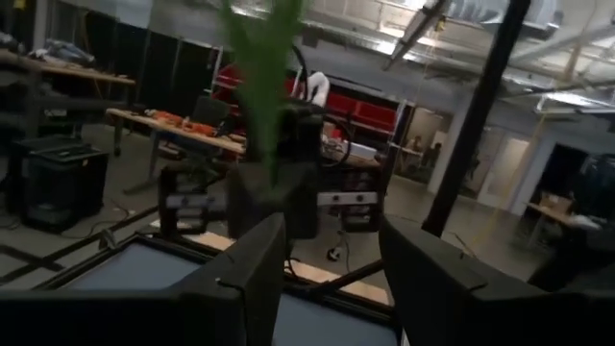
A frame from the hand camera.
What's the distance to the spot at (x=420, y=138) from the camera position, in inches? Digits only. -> 194.0
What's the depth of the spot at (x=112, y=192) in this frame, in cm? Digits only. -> 303.8
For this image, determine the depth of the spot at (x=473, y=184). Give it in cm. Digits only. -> 519.8
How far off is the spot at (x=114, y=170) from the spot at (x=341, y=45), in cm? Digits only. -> 351.6
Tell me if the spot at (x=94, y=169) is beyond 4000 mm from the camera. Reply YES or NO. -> NO.
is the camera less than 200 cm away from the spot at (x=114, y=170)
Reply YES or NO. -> NO.
